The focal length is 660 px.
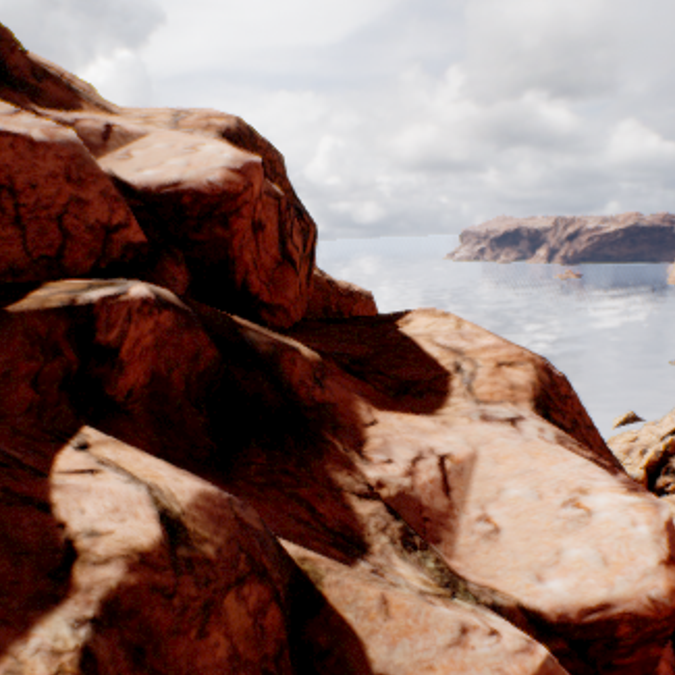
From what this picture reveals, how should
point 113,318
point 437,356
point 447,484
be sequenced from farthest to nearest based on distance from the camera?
point 437,356, point 447,484, point 113,318

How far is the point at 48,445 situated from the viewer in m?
10.2

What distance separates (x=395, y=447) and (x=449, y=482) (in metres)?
1.58

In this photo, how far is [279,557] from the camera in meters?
10.2

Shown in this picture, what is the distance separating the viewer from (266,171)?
27667 mm

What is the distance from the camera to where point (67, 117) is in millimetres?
22127

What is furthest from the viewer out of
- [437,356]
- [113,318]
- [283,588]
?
[437,356]

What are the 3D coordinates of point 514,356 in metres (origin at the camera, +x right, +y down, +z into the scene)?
(5.58, 0.74, 21.63)

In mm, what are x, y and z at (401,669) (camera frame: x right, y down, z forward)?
(987, 5129, 9619)

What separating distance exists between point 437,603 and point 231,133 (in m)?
21.3

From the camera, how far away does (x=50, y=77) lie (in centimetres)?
2530

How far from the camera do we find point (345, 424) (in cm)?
1683

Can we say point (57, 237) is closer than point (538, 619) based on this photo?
No

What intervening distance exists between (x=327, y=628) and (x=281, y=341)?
9.03 meters

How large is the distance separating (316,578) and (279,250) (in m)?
16.3

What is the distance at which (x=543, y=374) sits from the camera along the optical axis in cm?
2124

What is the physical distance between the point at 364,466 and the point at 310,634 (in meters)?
5.87

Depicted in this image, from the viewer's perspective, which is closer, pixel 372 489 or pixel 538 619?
pixel 538 619

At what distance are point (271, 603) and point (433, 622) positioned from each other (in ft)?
9.18

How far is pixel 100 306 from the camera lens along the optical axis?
12.6 metres

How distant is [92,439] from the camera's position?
10.9 meters

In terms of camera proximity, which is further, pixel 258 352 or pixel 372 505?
pixel 258 352

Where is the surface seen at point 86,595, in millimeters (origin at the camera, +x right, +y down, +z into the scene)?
(-2972, 3039, 7335)
